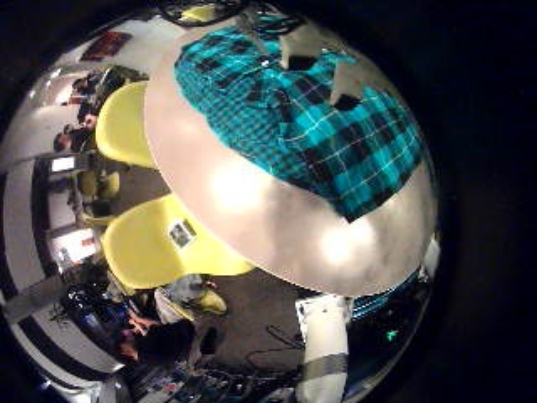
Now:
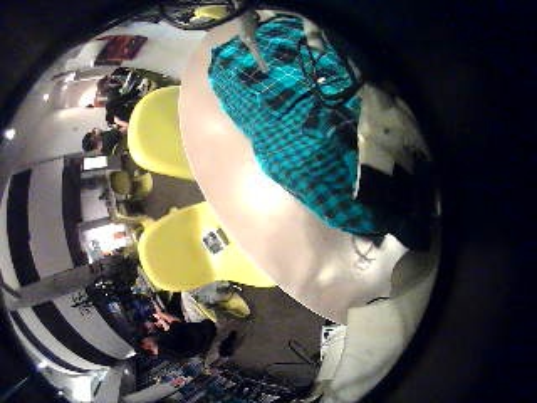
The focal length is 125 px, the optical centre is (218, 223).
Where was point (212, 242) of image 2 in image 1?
[178, 235]
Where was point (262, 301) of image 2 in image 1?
[237, 294]
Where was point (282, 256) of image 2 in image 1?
[237, 220]
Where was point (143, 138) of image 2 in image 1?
[110, 128]
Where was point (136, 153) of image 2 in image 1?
[103, 145]
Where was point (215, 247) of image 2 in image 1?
[182, 240]
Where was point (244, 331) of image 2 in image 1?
[222, 327]
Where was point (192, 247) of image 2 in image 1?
[158, 242]
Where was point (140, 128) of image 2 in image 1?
[108, 119]
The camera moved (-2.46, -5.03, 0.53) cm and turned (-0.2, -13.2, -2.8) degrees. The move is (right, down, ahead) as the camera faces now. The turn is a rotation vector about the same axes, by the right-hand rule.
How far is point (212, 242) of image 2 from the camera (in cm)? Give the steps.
Match in image 1: (178, 235)
Lens distortion: small
Corrected for the turn = (178, 235) rotated by (0.2, 13.2, 2.8) degrees = (208, 233)
Disparity in y = 233 - 242 = -9 px, too small to triangulate
Estimated depth: about 72.2 cm
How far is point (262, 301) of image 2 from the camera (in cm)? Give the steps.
Match in image 1: (237, 294)
Lens distortion: too large to triangulate
Estimated depth: about 116.2 cm
